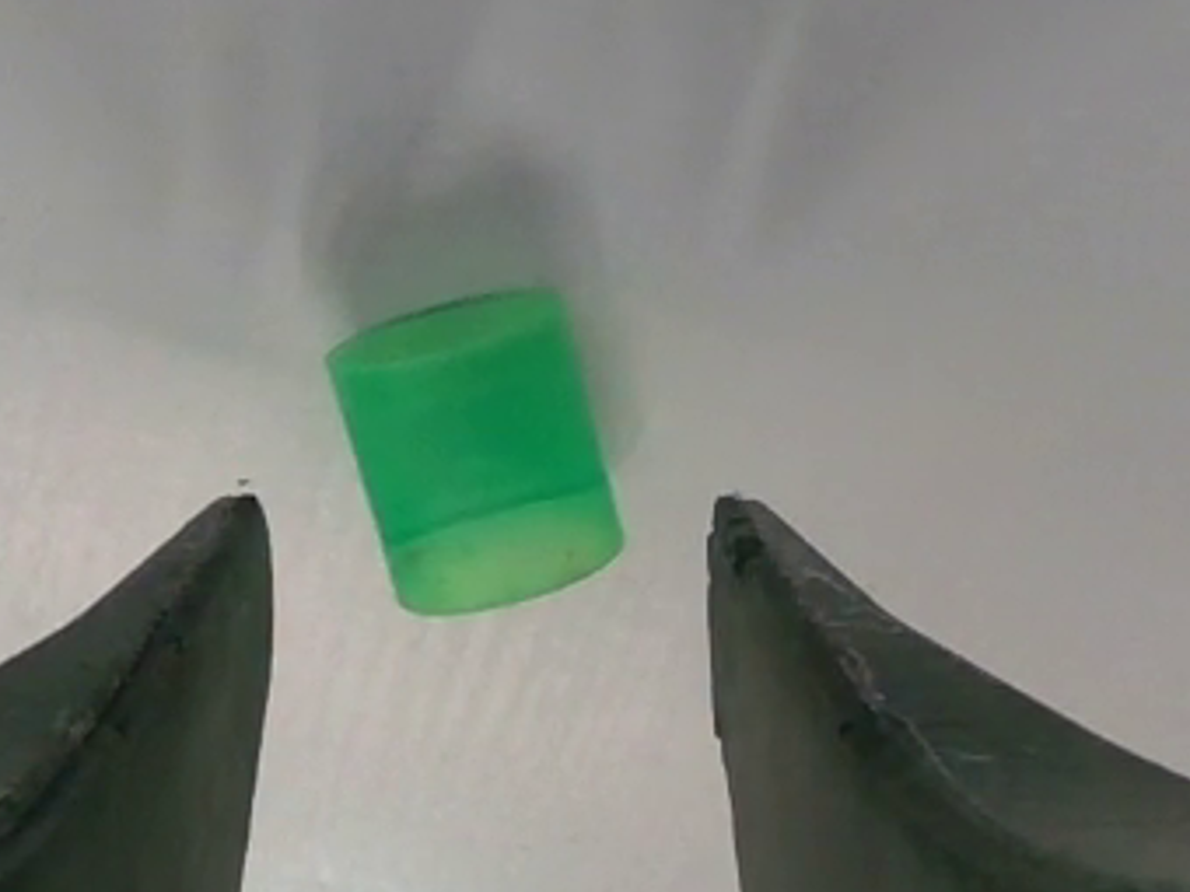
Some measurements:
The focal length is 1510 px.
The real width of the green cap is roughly 26 mm.
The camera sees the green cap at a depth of 158 mm.
